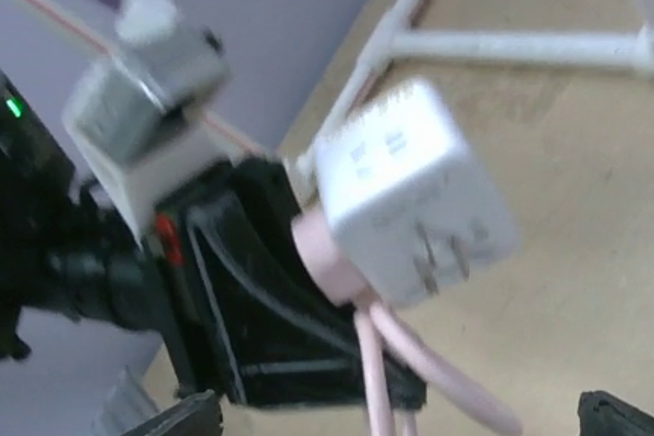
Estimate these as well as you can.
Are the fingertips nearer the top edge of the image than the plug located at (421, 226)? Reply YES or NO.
NO
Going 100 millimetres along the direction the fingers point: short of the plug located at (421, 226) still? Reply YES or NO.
NO
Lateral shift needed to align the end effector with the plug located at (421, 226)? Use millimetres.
6 to the right
